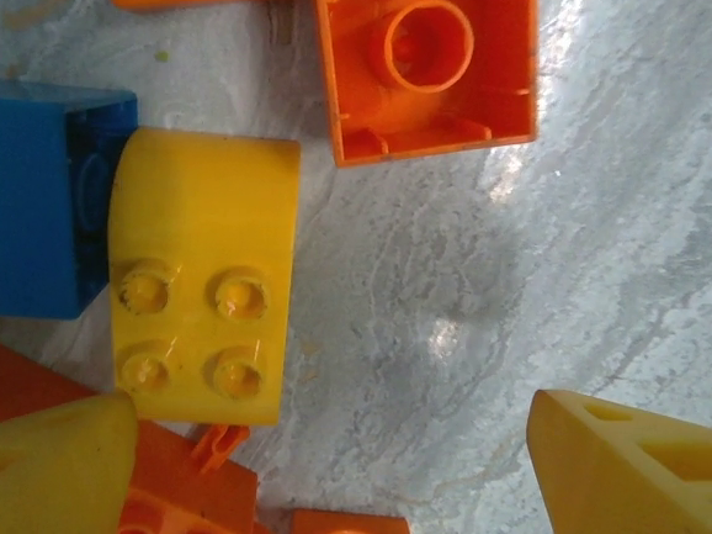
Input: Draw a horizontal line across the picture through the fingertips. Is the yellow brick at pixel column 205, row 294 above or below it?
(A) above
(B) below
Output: (A)
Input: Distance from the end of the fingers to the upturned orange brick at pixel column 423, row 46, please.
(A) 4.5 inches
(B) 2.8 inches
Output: (B)
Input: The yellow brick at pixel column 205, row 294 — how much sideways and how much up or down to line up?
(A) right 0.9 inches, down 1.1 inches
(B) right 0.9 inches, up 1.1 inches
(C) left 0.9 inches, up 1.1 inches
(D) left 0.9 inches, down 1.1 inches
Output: (C)
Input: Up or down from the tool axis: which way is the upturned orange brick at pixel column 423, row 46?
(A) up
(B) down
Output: (A)
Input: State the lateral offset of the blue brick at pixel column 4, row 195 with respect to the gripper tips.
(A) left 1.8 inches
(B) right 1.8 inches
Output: (A)
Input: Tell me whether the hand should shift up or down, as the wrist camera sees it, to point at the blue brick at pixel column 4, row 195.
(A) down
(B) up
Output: (B)
